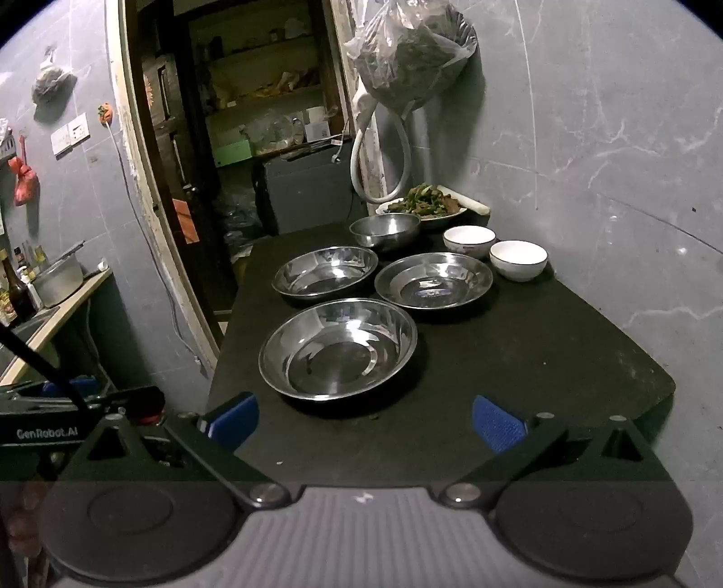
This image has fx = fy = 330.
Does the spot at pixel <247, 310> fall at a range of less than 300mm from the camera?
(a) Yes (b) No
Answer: b
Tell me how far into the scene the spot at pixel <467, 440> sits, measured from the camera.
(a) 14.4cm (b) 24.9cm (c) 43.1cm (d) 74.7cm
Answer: b
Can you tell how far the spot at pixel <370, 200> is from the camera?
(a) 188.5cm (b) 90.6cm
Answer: b
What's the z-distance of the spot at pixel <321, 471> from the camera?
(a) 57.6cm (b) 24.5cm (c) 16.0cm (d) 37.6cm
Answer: b
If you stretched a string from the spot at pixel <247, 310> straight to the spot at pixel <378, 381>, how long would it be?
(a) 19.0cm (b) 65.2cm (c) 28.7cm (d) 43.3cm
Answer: c
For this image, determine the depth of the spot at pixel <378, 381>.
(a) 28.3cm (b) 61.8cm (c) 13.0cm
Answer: a
